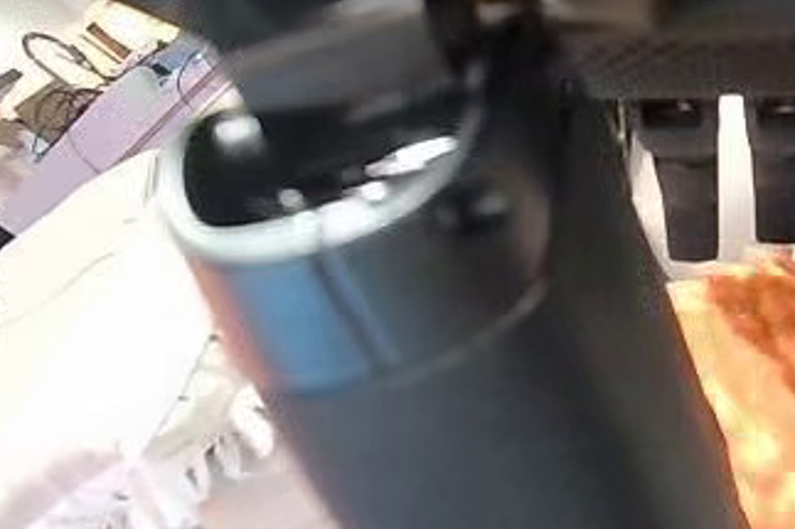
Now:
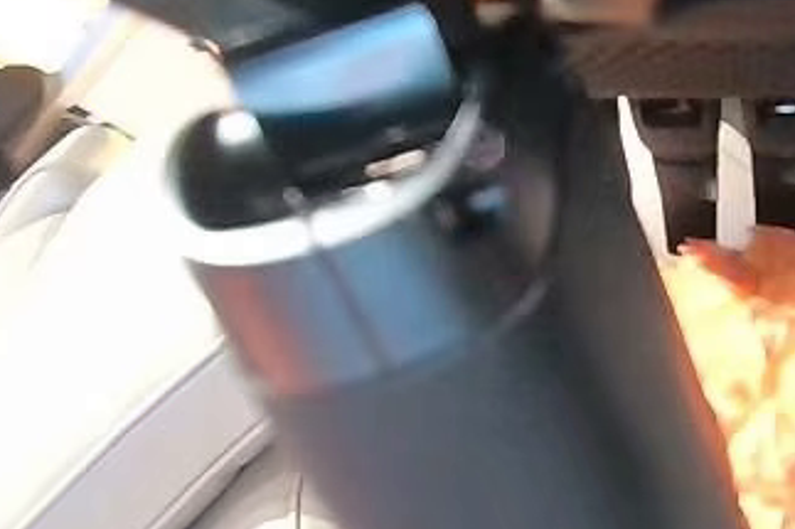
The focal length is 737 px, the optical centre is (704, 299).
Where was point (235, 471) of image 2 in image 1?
hidden
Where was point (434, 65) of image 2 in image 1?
moved
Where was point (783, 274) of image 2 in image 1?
moved
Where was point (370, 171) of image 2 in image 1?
on the gripper
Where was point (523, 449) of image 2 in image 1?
on the gripper
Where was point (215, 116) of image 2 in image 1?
on the gripper
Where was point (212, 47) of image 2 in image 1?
on the gripper
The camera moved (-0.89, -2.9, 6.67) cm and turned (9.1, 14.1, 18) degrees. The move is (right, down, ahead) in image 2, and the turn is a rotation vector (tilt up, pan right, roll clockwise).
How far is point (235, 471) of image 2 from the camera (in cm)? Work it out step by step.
Match in image 1: hidden, so can't triangulate
Estimated depth ≈ 49.7 cm
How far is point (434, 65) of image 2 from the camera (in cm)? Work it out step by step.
Match in image 1: it moved, so can't triangulate
Estimated depth ≈ 5.3 cm
